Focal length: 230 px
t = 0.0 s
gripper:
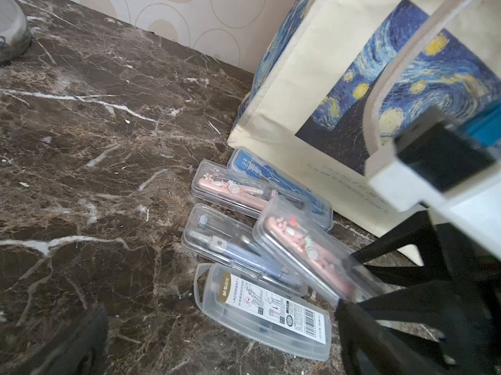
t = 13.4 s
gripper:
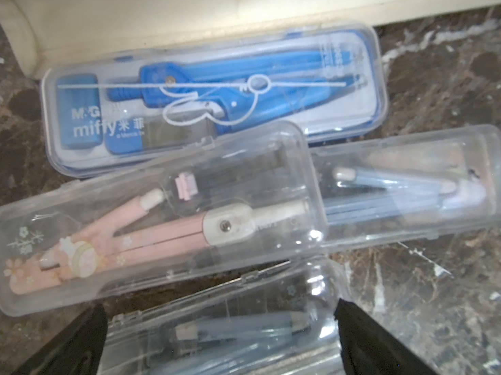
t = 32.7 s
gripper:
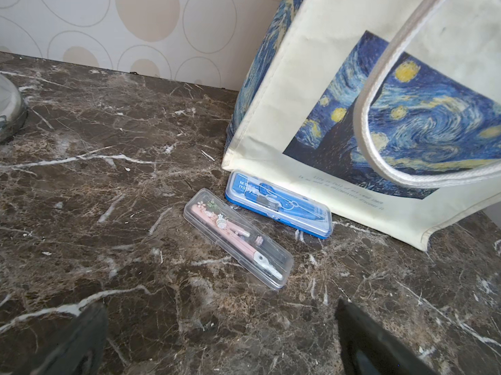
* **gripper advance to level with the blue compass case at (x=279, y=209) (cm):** 20.4
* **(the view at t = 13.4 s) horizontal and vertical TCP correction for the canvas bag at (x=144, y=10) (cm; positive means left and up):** 3.3, 10.7
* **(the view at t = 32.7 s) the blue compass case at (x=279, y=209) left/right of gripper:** right
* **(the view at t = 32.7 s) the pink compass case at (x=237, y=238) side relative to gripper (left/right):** right
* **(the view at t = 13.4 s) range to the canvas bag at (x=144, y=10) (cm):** 9.9
